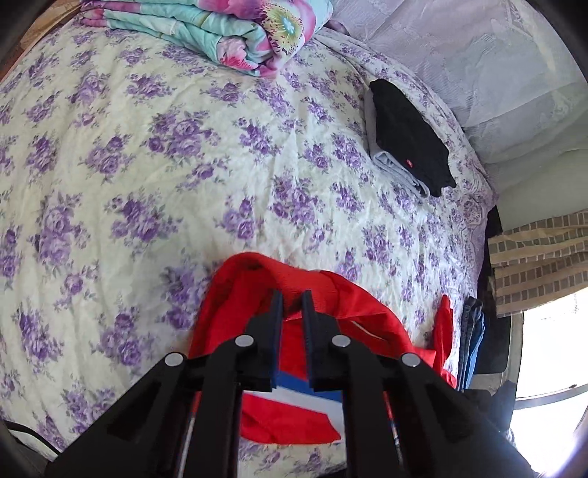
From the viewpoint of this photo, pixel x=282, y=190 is 26.3 cm away.
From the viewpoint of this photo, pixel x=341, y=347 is 7.3 cm away.
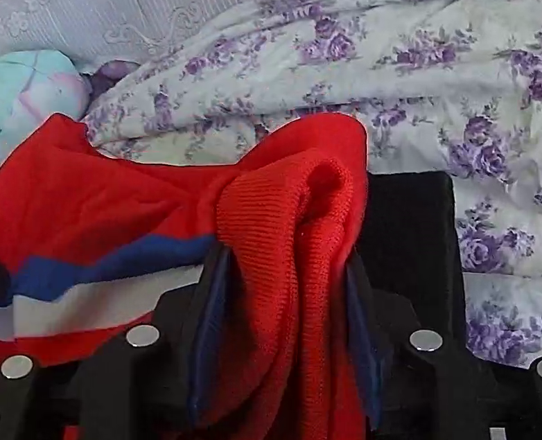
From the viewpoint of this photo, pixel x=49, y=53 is 48.0 cm away.
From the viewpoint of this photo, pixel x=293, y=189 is 10.8 cm away.
